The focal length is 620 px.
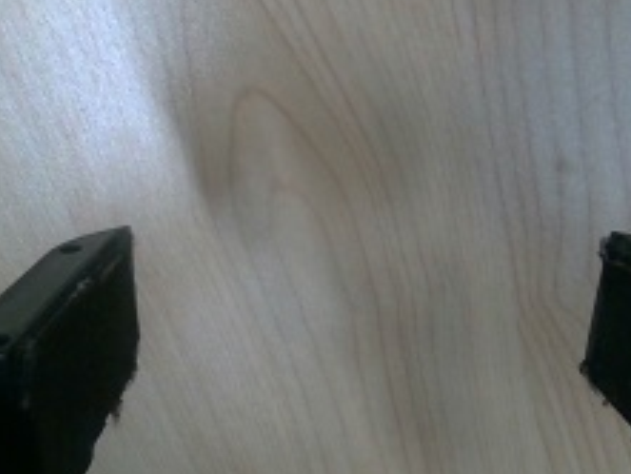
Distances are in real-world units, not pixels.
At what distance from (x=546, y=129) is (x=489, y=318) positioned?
1.86 inches

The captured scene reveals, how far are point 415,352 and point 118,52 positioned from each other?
0.319 ft

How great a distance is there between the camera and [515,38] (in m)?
0.127

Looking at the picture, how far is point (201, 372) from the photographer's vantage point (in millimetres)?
153

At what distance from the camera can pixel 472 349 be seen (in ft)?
0.511

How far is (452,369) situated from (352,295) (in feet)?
0.112

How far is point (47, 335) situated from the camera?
0.229 ft

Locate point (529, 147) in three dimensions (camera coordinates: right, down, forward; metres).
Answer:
(0.047, -0.020, 0.136)

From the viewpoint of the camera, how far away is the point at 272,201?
13.7cm

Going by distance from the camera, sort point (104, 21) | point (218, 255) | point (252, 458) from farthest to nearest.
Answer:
1. point (252, 458)
2. point (218, 255)
3. point (104, 21)

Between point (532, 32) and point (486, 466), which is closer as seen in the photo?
point (532, 32)

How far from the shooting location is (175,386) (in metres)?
0.155

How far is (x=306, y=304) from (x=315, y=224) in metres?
0.020

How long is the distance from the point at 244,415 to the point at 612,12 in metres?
0.125

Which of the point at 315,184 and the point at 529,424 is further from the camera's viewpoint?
the point at 529,424

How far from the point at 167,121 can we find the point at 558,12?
0.082 m

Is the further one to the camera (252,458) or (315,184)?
(252,458)

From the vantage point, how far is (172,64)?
0.125 m

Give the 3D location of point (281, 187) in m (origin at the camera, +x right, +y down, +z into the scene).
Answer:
(-0.008, -0.011, 0.136)

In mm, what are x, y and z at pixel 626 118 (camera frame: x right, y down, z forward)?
(67, -26, 135)

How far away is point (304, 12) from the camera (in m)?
0.122

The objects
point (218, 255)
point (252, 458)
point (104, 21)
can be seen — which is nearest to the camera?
point (104, 21)

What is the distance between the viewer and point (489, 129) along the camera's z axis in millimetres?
134
